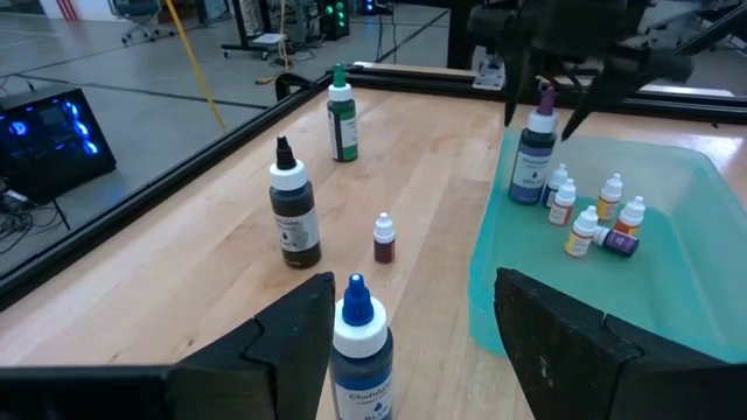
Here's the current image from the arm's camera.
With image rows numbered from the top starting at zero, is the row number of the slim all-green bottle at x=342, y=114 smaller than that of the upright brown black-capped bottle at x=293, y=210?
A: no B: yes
B
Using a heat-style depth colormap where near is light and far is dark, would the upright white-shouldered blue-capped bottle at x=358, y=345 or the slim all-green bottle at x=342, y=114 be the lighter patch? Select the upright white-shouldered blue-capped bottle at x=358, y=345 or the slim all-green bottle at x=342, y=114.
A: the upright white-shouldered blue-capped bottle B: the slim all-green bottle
A
